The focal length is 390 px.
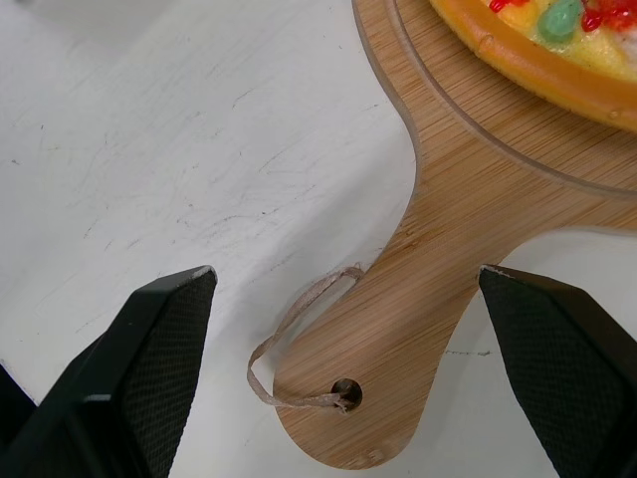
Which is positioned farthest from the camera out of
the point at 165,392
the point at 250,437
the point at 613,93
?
the point at 250,437

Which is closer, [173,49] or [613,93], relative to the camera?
[613,93]

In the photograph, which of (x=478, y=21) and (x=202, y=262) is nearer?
(x=478, y=21)

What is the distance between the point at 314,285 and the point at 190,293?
0.053 meters

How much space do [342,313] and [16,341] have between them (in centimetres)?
12.1

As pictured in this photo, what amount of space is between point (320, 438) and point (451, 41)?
0.132m

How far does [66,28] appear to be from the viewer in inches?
5.80

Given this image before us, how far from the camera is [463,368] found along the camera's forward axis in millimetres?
124

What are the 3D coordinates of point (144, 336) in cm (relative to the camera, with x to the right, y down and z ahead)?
(-2.9, 1.6, 6.4)

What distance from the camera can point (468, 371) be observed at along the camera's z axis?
0.408 ft

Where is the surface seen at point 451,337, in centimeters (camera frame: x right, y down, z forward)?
(4.2, 3.1, 12.5)

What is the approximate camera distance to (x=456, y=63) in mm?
123

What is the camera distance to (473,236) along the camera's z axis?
4.72 inches

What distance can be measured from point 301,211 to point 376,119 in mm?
42

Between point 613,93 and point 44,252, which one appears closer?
point 613,93

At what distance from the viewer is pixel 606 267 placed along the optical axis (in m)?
0.123

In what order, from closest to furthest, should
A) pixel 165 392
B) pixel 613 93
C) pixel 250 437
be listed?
pixel 165 392 → pixel 613 93 → pixel 250 437

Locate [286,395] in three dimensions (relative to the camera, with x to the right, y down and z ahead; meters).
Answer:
(-0.011, 0.049, 0.123)

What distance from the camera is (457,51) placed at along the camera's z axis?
0.123 metres

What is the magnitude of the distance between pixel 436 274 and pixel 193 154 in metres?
0.093

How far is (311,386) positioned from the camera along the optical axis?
0.400ft

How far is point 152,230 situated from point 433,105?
10.5cm

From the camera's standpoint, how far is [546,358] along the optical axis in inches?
2.94
